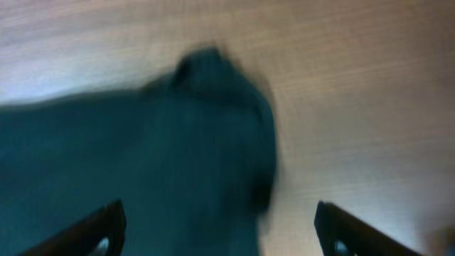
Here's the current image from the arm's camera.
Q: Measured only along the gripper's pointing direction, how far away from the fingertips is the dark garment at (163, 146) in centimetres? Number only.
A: 6.8
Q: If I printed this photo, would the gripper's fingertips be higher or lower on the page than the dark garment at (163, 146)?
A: lower
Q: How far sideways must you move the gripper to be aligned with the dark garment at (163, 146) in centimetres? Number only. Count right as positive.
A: -4.3
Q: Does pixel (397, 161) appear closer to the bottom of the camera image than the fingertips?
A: no
